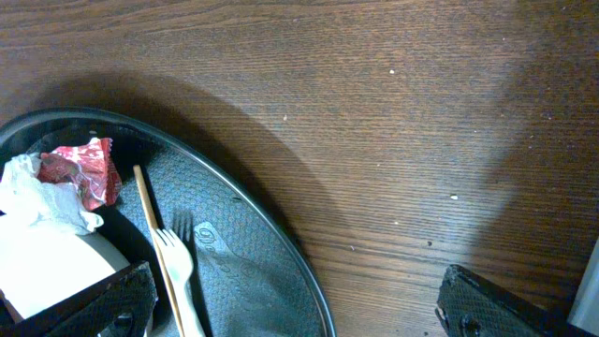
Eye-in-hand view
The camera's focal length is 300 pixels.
What's the fingertip-to-target distance if the target is the fork? I need it in mm.
189 mm from the fingertips.
What's the fingertip-to-target distance if the target is the chopstick? I need it in mm.
189 mm from the fingertips.
What's the fingertip-to-target distance if the target is the white tissue? I need it in mm.
251 mm from the fingertips.
